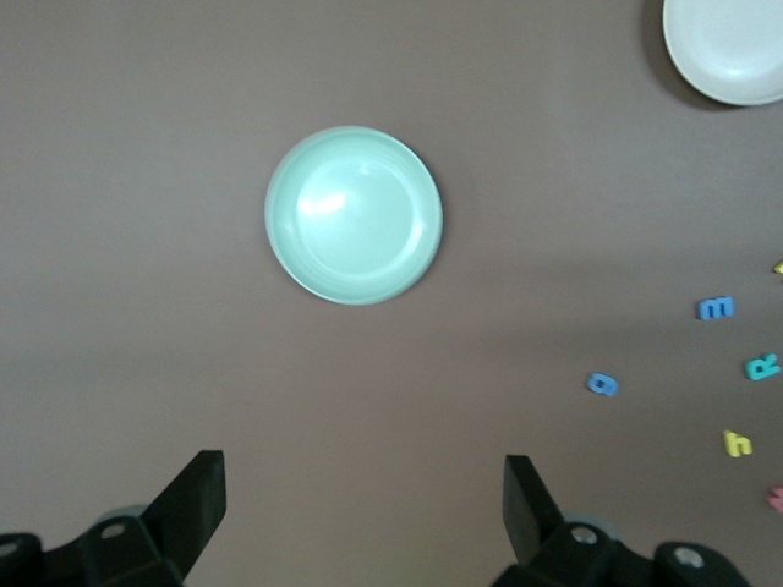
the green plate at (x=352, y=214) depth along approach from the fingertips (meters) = 0.41
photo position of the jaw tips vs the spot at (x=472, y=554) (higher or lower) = higher
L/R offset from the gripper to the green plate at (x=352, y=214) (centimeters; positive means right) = -4
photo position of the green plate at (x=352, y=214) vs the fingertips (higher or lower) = higher
